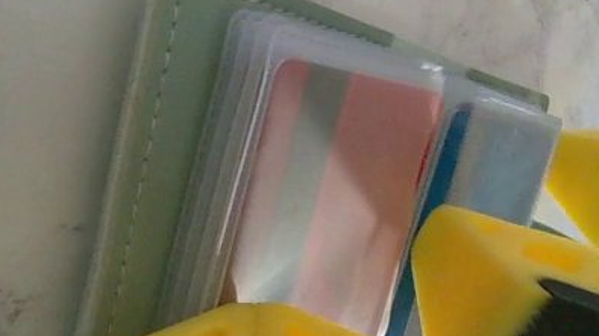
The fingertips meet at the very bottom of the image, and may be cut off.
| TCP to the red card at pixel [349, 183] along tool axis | 1.9 cm |
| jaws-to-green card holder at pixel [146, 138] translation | Left by 1.5 cm / up by 3.3 cm / forward by 0.4 cm |
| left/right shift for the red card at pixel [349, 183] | Right by 1.6 cm |
